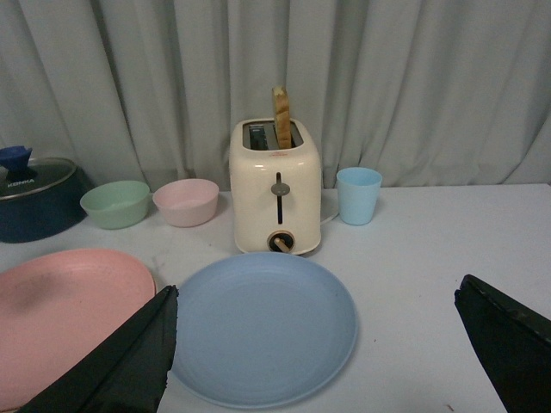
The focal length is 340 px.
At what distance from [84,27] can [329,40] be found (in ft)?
1.24

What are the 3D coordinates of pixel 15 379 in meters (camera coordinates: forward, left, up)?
(0.355, 0.273, -0.177)

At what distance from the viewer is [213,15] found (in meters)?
0.52

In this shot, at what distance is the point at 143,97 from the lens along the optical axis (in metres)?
0.60

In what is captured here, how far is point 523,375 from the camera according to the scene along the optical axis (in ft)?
0.25

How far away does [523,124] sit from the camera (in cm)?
63.4

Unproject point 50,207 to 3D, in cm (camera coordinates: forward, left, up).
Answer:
(57.1, 38.0, 0.5)

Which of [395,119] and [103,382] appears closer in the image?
[103,382]

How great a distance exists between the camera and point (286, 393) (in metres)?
0.33

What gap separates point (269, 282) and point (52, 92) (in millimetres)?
487

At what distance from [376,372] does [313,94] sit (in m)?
0.43

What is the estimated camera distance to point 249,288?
1.517 feet

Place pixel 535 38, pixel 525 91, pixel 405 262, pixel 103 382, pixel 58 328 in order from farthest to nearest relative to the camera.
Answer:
pixel 525 91 > pixel 535 38 > pixel 405 262 > pixel 58 328 > pixel 103 382

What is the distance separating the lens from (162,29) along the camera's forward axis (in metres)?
0.53

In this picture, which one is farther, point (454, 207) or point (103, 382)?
point (454, 207)

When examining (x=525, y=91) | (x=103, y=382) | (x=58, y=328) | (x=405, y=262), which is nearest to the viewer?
(x=103, y=382)

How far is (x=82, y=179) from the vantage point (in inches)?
26.72

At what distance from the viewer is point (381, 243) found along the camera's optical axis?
0.55 m

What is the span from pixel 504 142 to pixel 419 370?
0.51 m

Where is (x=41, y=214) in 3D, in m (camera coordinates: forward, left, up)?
(0.566, 0.391, -0.007)

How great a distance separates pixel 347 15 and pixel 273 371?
20.73 inches

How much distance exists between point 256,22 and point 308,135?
0.649ft
